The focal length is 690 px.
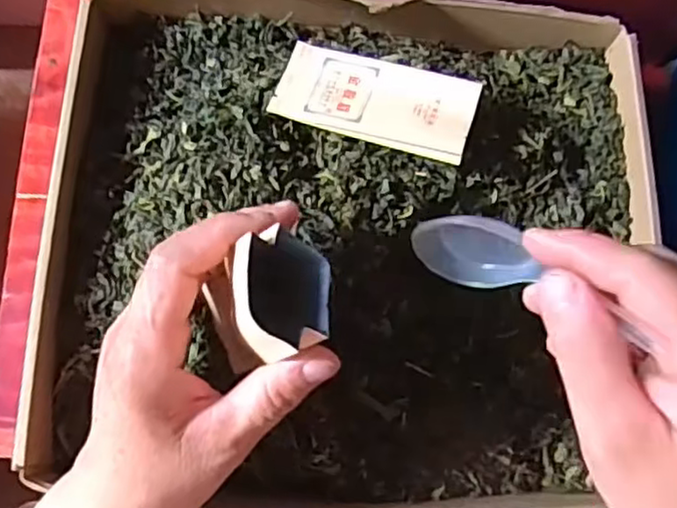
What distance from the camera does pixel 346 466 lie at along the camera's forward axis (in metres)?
0.353

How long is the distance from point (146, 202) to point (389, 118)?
14.0 centimetres

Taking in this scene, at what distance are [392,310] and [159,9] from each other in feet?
0.763

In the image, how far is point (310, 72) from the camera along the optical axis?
1.290ft

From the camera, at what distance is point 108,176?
38.2cm

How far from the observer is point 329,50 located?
1.312 feet

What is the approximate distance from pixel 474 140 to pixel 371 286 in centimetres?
10.1

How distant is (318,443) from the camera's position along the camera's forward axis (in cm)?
35.3

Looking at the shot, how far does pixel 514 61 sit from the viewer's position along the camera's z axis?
439 millimetres

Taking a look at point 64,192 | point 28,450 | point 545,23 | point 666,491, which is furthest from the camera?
point 545,23

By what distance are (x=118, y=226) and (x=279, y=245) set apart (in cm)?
16.1

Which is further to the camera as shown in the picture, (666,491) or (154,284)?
(154,284)

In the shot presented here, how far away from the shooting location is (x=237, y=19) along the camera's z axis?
42.3cm

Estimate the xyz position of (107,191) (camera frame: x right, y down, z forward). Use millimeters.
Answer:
(-128, -35, 379)

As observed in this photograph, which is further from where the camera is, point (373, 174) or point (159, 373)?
point (373, 174)

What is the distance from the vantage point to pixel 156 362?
261 millimetres

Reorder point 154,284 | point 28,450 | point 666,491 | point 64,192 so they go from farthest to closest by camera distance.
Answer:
point 64,192, point 28,450, point 154,284, point 666,491

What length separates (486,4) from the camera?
414 millimetres

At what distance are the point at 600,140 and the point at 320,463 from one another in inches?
9.76

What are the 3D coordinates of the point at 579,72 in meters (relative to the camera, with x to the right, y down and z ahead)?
(0.149, -0.113, 0.428)

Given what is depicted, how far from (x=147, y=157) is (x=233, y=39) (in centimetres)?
9.7

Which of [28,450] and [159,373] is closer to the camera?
[159,373]

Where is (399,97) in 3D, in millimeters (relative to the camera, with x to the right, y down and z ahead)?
(34, -88, 383)
